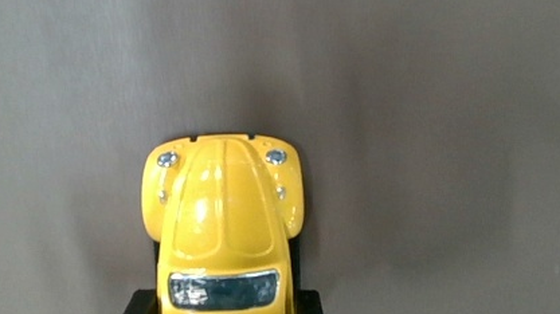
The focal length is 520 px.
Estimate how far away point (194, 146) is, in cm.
14.8
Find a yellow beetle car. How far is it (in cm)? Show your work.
Location: (222, 196)
Endpoints: (157, 285), (292, 285)
Size in pixels = 292 − 157 = 135 px
True size ≈ 3.6 cm
Depth = focal length × true size / size in pixels = 520 × 3.6 / 135 = 13.9 cm
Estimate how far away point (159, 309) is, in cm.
14.1
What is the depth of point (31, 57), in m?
0.155
